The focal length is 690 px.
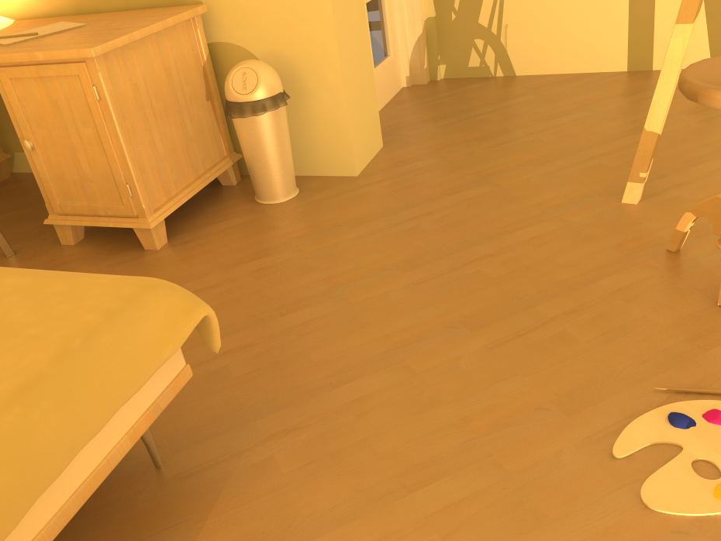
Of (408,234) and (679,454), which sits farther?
(408,234)

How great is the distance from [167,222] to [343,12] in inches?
41.5

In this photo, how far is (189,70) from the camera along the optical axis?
8.70 ft

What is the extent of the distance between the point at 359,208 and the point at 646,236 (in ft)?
3.33

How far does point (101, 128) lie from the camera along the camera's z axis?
7.52 ft

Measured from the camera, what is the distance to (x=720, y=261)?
1.93m

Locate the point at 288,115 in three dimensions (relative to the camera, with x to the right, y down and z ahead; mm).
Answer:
(-295, -631, 2821)

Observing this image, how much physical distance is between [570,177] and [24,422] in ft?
6.75

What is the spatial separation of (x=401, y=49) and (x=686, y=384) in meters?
2.77

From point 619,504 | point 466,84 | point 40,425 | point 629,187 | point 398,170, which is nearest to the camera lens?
point 40,425

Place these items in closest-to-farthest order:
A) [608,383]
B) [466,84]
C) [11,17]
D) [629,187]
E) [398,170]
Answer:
[608,383] → [629,187] → [398,170] → [11,17] → [466,84]

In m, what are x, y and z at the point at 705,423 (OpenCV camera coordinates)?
(0.71, 0.32, 1.40)

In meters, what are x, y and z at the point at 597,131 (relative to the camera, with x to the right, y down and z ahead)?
(1.01, -0.59, 2.92)

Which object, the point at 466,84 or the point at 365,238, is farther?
the point at 466,84

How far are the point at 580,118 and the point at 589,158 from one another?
47 centimetres

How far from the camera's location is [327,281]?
2.14m

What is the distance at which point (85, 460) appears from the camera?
123 cm

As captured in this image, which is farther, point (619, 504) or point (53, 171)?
point (53, 171)

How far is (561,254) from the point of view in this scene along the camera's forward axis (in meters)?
2.08

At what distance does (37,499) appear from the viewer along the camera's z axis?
1.14 m

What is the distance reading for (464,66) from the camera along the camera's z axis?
3.88 m

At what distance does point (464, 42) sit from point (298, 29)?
58.5 inches

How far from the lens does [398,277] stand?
6.89ft
